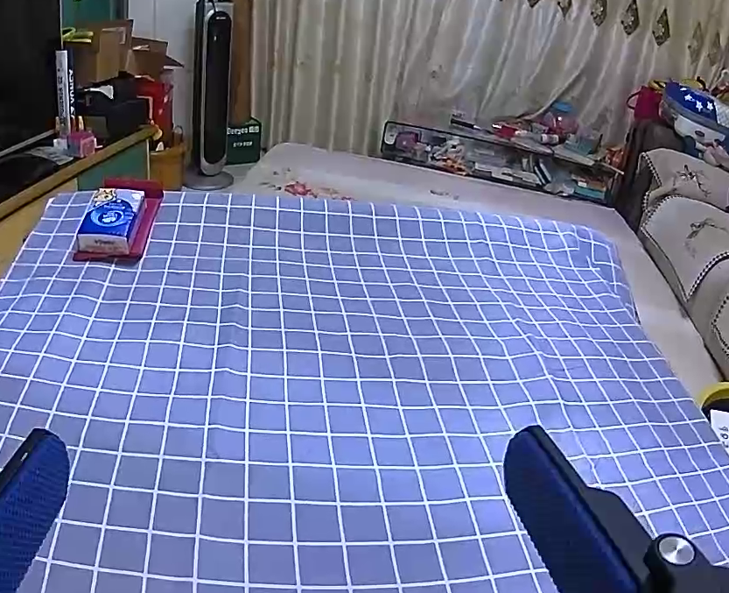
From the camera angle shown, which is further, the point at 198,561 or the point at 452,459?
the point at 452,459

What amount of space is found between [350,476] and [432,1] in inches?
112.54

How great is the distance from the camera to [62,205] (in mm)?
532

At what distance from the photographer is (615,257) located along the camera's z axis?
636 mm

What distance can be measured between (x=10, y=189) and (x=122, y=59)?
87.3 cm

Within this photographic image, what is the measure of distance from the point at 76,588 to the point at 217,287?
297mm

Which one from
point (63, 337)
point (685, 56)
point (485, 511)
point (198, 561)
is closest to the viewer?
point (198, 561)

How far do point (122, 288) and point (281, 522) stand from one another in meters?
0.27

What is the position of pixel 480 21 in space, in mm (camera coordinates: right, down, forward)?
(674, -1470, 2613)

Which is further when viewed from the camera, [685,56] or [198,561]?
[685,56]

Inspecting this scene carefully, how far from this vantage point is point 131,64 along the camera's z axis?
1995 millimetres

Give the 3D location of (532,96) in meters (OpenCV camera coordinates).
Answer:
(0.970, -1.095, 2.773)

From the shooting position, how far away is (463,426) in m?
0.37

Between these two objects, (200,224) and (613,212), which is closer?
(200,224)

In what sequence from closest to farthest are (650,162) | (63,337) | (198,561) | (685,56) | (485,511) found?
(198,561) < (485,511) < (63,337) < (650,162) < (685,56)

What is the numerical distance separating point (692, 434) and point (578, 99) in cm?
280.1

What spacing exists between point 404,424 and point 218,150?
2.42m

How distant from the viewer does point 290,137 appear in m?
3.01

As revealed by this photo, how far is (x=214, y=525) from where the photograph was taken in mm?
267

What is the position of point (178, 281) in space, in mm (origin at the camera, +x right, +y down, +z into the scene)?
(-166, -13, 464)

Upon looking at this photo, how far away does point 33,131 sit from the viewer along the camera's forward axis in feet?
5.44

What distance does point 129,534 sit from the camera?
0.25 m

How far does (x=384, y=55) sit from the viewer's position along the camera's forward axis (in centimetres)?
275.1
